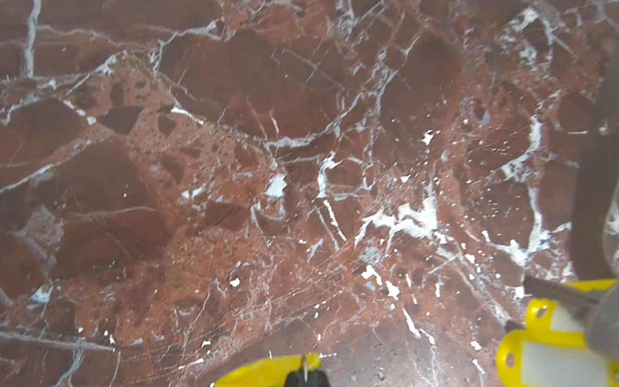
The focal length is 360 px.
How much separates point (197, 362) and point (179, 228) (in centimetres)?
8.8

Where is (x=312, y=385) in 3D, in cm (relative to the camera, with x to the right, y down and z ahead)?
(0.1, 4.3, 8.7)

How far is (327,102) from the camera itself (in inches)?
13.02

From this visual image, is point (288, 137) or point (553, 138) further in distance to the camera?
point (553, 138)

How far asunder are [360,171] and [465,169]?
4.34 inches

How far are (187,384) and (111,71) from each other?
231 mm

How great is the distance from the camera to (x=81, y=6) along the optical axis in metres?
0.297

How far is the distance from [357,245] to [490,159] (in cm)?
17.1

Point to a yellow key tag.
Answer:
[262,377]

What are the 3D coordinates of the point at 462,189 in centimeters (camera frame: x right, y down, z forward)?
(14.5, -0.4, 34.1)

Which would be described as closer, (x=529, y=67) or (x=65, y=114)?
(x=65, y=114)

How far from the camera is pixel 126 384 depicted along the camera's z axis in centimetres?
23.2

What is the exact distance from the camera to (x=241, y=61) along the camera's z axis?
1.052 ft

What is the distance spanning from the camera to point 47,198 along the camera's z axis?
0.822ft

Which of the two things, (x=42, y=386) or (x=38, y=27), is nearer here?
(x=42, y=386)

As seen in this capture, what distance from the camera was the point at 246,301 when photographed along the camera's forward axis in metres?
0.265

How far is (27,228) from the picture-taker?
0.795 feet

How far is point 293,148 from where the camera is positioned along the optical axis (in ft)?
1.014
